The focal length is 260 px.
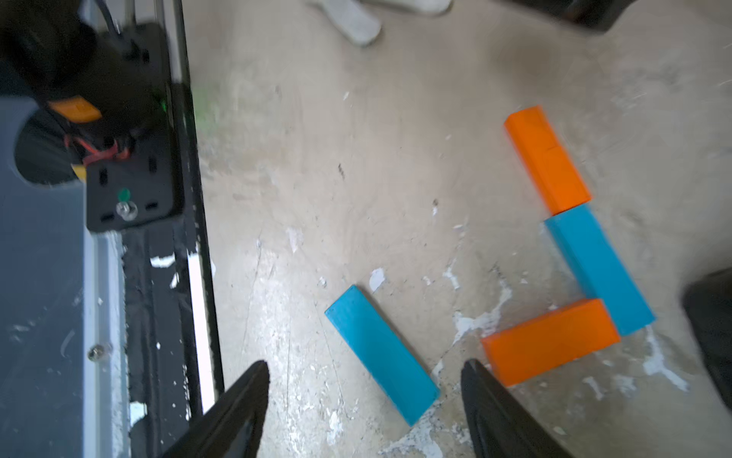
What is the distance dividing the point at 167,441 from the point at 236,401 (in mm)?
172

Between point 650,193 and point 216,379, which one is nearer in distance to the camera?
point 216,379

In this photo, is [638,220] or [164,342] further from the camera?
[638,220]

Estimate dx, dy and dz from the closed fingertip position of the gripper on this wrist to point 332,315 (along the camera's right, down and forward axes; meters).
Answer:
(-0.023, 0.008, 0.091)

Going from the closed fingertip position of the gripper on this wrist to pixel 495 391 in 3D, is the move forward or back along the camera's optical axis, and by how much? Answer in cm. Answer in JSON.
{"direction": "back", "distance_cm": 1.9}

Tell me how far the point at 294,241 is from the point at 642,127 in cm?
33.3

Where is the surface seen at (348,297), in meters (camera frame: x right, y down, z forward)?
(-0.011, 0.047, 0.188)

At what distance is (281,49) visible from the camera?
0.867 ft

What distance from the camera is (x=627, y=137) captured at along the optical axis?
0.237 m

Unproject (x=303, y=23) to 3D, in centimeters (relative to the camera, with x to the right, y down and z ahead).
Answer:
(-6.4, -20.2, 27.3)

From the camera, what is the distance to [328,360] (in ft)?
0.630

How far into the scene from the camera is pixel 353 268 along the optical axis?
0.683 feet

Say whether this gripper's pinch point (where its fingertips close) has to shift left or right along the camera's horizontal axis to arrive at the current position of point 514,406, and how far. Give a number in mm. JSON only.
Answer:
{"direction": "right", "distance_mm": 41}

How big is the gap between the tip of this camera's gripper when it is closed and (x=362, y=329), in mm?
90

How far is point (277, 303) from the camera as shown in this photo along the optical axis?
0.202 metres

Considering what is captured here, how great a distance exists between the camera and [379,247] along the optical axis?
0.697 ft

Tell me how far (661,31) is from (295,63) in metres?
0.382

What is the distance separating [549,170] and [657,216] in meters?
0.103

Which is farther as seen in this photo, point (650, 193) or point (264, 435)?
point (650, 193)

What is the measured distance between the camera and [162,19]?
0.274 meters

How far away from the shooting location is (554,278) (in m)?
0.206

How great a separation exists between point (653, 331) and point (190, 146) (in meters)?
0.409

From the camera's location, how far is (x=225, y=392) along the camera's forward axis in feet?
0.252

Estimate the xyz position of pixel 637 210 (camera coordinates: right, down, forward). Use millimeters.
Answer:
(234, -14, 219)

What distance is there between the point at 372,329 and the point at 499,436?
0.117m
